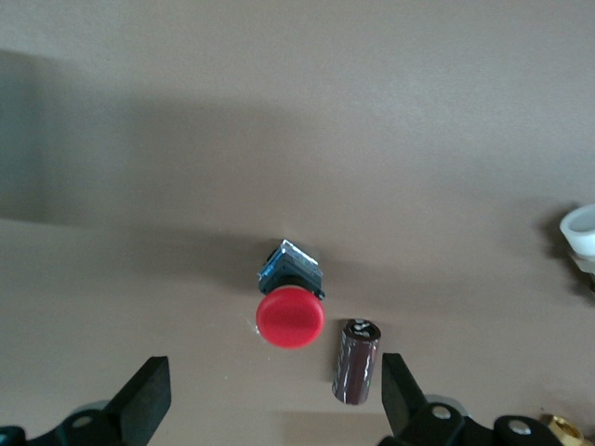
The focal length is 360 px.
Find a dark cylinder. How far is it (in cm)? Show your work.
Location: (360, 338)
Endpoints: (346, 402), (364, 320)
Apparent span = sqrt((364 - 346)**2 + (402 - 320)**2) = 84 px
Physical span ~ 6.5 cm
Distance from the camera = focal length * physical span / apparent span = 360 * 6.5 / 84 = 27.9 cm
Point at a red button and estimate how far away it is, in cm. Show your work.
Location: (290, 315)
Endpoints: (256, 317), (323, 317)
Apparent span = 323 - 256 = 67 px
Physical span ~ 3.7 cm
Distance from the camera = focal length * physical span / apparent span = 360 * 3.7 / 67 = 19.9 cm
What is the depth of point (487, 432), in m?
0.10
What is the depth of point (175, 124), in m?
0.23
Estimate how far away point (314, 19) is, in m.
0.22
